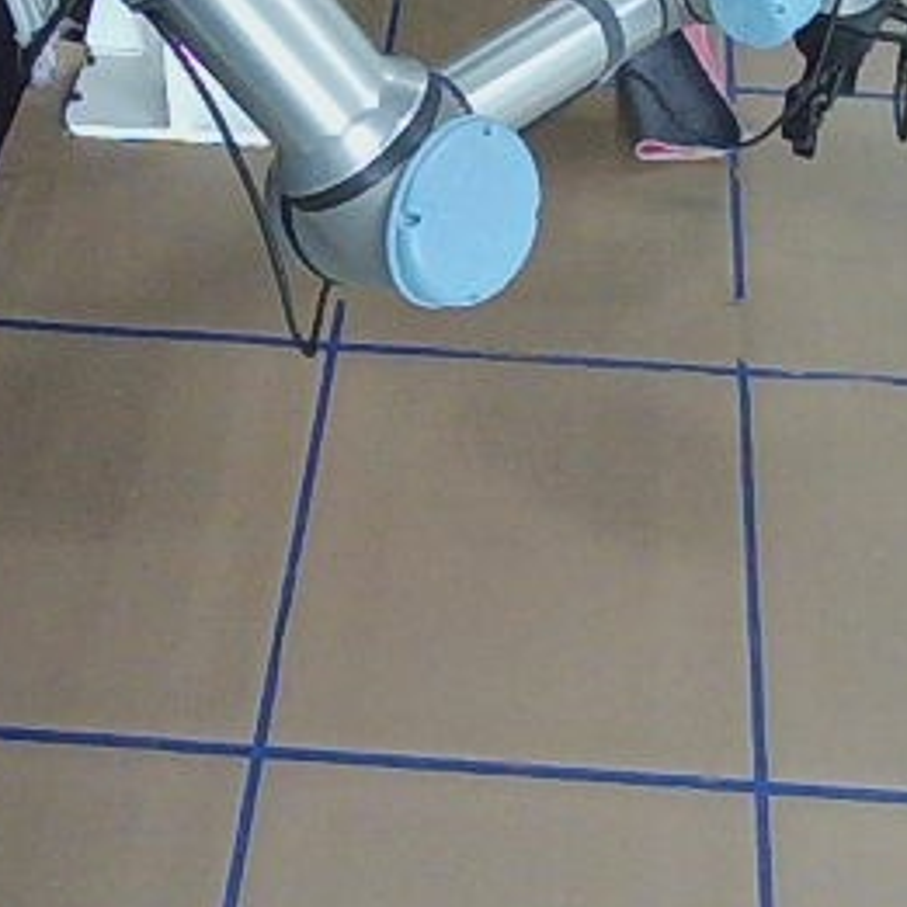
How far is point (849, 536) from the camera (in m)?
1.138
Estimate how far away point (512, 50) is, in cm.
98.1
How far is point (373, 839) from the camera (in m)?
0.983
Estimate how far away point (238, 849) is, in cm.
98.0
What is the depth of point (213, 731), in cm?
103.1
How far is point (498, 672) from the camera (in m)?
1.062
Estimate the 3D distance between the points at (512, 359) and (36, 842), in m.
0.589
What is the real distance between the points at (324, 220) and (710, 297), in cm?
61.5
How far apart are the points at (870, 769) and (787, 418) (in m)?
0.337
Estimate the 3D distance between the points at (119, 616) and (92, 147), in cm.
56.9
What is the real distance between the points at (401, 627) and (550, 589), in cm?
13.2
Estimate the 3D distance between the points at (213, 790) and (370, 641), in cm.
17.1
